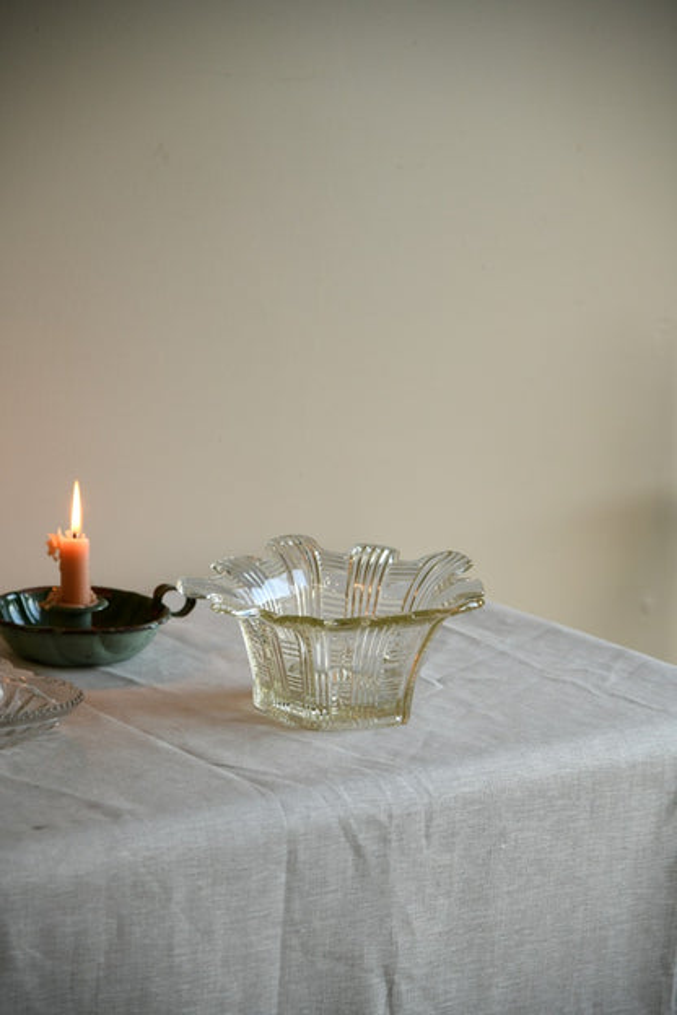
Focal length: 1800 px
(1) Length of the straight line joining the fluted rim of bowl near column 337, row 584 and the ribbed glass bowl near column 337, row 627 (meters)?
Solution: Looks like 0.205 m.
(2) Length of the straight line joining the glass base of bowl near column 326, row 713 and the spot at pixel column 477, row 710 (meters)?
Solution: Looks like 0.112 m.
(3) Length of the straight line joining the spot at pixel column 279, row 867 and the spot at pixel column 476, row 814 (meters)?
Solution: Looks like 0.139 m.
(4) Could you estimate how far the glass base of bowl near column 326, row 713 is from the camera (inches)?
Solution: It's 48.2 in away.
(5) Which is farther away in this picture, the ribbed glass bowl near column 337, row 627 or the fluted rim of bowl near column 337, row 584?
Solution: My answer is the fluted rim of bowl.
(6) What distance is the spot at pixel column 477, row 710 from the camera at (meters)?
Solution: Close to 1.261 m.
